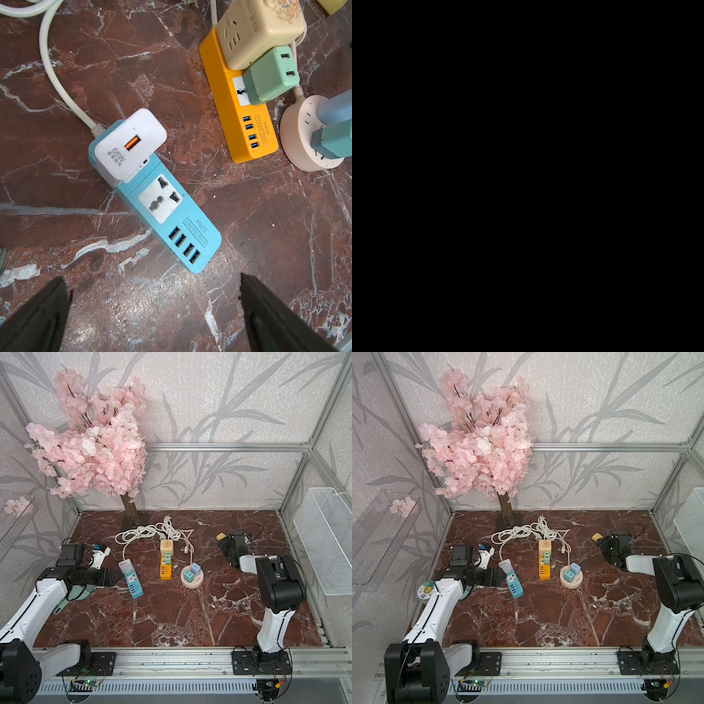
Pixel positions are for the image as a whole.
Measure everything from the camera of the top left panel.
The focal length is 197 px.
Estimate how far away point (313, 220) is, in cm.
29.3
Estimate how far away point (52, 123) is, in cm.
19.9
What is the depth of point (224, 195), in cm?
25.0
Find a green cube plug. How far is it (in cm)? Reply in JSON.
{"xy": [269, 75], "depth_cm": 21.0}
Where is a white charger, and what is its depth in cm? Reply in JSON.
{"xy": [129, 145], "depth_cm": 13.7}
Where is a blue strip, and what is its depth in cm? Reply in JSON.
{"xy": [165, 207], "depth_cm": 19.3}
